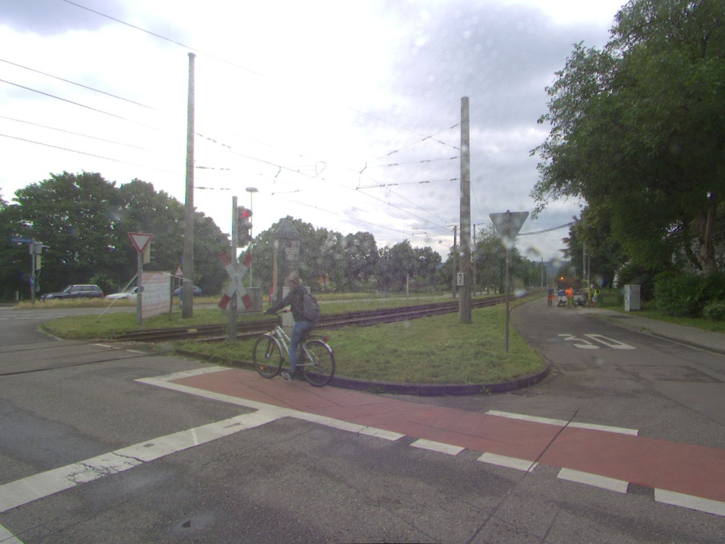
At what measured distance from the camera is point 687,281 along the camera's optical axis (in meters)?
19.0

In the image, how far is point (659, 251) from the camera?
20.6 meters

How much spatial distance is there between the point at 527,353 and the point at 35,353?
10.8 m

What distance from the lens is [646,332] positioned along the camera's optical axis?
15193 millimetres

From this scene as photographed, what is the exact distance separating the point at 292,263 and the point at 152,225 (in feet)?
119

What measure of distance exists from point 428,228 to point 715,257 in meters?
17.4

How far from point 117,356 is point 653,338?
588 inches

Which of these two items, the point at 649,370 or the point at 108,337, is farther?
the point at 108,337

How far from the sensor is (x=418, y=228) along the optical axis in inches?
1284

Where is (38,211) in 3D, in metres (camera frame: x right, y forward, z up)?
(-33.16, 48.24, 5.97)

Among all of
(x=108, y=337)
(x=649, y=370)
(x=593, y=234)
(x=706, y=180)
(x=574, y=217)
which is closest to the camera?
(x=649, y=370)

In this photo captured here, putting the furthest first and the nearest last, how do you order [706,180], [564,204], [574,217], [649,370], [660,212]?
[574,217]
[564,204]
[660,212]
[706,180]
[649,370]

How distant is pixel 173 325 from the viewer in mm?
17243

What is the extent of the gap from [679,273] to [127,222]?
5232 cm

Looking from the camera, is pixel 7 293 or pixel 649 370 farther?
pixel 7 293

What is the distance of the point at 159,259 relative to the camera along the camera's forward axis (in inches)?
2192

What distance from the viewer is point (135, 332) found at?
1571cm

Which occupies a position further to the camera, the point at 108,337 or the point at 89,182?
the point at 89,182

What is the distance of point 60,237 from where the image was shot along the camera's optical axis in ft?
155

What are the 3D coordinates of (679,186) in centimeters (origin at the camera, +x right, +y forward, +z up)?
(1408, 1895, 364)

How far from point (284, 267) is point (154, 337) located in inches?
493

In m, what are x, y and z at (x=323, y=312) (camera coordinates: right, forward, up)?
(-0.60, 7.05, -0.61)

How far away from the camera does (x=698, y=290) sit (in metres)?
18.2
